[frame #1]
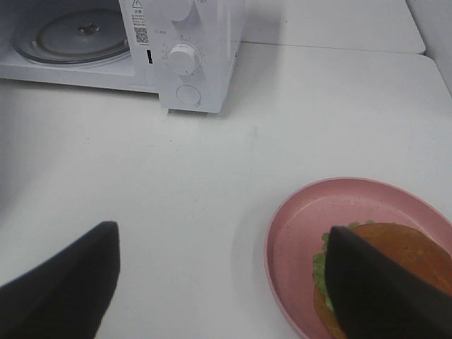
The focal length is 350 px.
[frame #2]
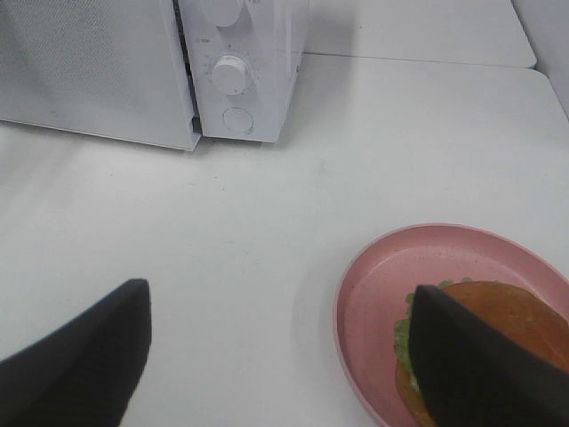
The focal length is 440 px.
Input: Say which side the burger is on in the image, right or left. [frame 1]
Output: right
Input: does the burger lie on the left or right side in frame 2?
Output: right
